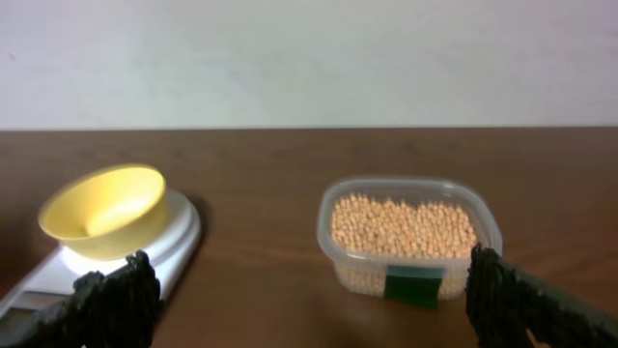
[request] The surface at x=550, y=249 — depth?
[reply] 0.341 metres
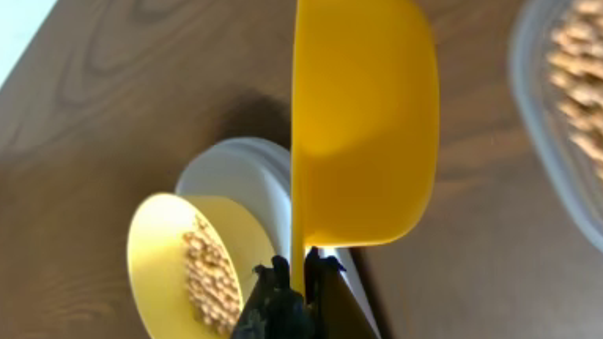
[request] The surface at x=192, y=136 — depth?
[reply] 0.431 metres
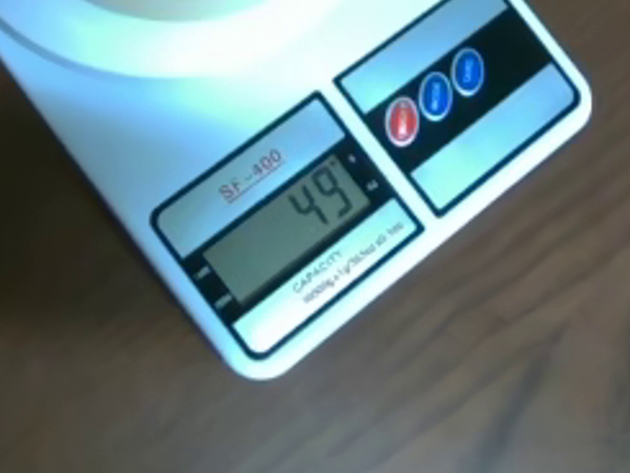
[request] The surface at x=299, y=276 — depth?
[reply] 0.255 metres
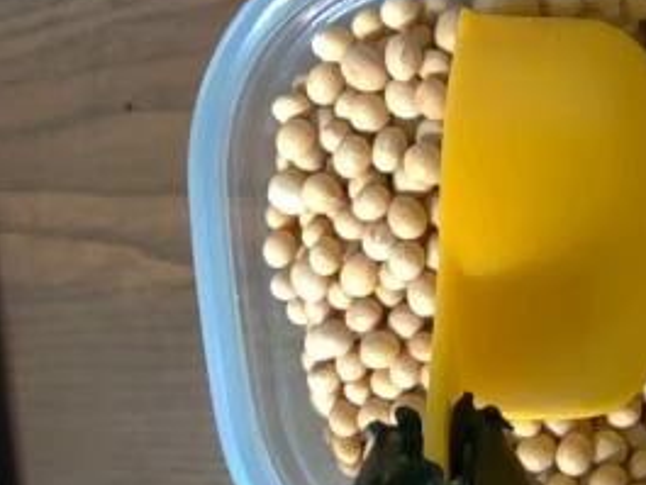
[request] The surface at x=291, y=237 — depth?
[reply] 0.146 metres
